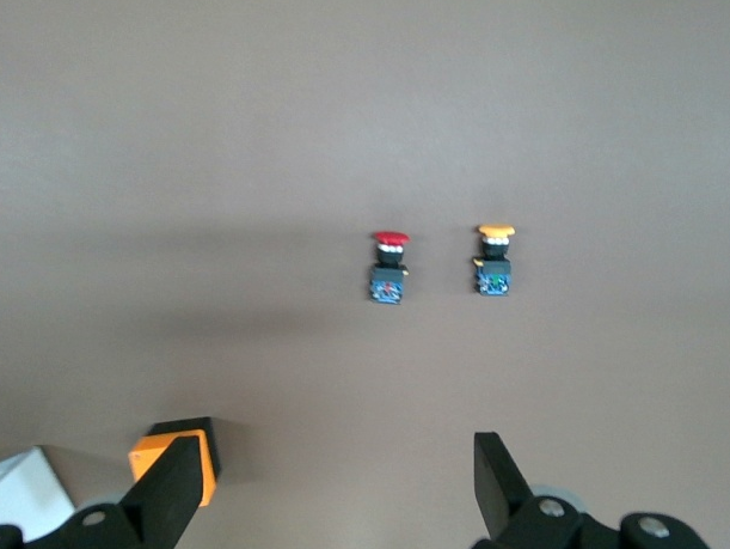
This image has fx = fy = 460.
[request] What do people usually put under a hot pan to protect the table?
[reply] A trivet
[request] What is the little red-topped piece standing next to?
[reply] A similar yellow-topped piece
[request] what's the real distance the red button at 388,268 to point 599,65
Measure in millimetres. Reply in plain English.
[reply] 318 millimeters
[request] What's the distance from my viewpoint to point 514,483? Measure in millimetres. Reply in plain English.
[reply] Somewhere near 116 millimeters.
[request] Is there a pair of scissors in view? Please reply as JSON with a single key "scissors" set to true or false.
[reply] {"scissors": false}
[request] Looking at this photo, what's the depth of the red button at 388,268? Measure in millimetres. Reply in plain English.
[reply] About 511 millimeters.
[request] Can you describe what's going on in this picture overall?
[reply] A plain greyish surface is seen from above, with two small pieces with coloured round tops near the middle. Black gripper fingers reach in from the bottom corners. An orange and black block and a white object are at the lower left.
